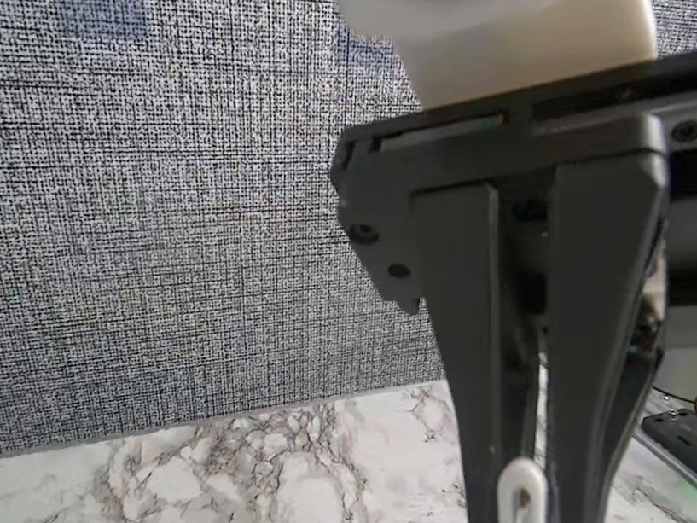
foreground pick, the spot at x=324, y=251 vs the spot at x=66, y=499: the spot at x=66, y=499
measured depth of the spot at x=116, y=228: 53.8 cm
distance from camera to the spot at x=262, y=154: 56.9 cm
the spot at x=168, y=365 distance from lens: 59.3 cm
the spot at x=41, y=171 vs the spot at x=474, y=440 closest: the spot at x=474, y=440
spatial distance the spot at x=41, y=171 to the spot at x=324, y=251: 27.1 cm
